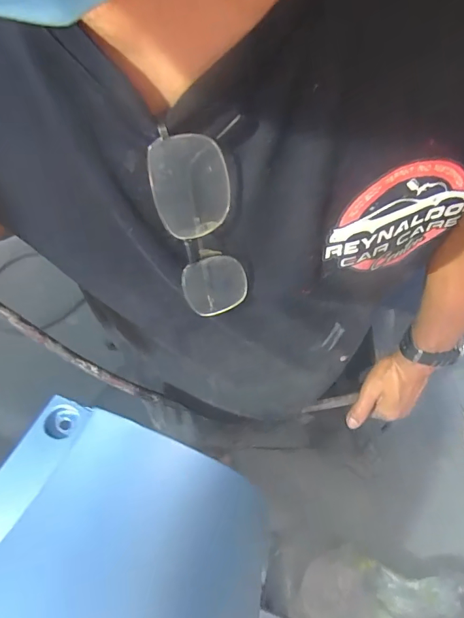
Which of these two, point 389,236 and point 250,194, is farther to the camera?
point 389,236

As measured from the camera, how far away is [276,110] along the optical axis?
185 millimetres

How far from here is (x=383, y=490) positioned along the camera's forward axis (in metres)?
1.192

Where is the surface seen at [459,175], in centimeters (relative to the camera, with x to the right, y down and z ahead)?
(11.4, -6.7, 21.5)

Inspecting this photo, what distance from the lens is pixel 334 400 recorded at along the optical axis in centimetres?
54.9

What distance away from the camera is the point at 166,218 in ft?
0.676

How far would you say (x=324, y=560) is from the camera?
114.1 cm

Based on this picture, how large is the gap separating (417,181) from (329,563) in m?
1.186

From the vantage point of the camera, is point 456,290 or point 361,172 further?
point 456,290

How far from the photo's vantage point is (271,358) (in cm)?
33.8

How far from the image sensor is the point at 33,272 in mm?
1434

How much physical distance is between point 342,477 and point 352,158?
3.911ft

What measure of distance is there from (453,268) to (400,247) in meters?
0.188

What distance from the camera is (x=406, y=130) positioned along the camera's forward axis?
190 millimetres

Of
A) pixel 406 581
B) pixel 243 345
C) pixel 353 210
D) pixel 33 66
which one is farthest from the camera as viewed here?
pixel 406 581

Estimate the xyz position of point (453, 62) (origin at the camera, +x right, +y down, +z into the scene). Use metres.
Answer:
(0.087, -0.097, 0.168)

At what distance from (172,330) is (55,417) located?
15.0 cm

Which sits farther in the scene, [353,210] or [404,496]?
[404,496]

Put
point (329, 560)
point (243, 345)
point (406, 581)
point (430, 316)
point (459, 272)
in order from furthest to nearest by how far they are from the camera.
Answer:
point (329, 560), point (406, 581), point (430, 316), point (459, 272), point (243, 345)

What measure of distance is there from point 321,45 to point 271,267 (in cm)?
11.2

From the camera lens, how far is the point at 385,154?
199 mm

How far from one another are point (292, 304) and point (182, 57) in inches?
6.04

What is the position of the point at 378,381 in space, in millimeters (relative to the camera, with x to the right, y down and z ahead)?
(185, 92, 542)
